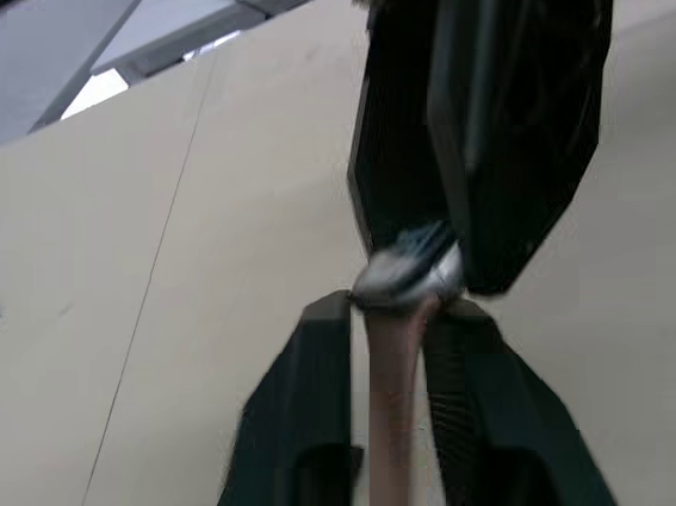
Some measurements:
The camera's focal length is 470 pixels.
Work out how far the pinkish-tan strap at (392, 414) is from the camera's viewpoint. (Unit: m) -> Depth: 0.087 m.
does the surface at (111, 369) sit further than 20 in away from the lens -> No.
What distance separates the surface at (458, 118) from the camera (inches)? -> About 2.6 in.
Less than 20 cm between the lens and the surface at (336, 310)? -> Yes.
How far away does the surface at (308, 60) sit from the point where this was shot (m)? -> The surface at (308, 60) sits about 0.446 m away.
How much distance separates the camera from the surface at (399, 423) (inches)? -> It's about 3.4 in away.
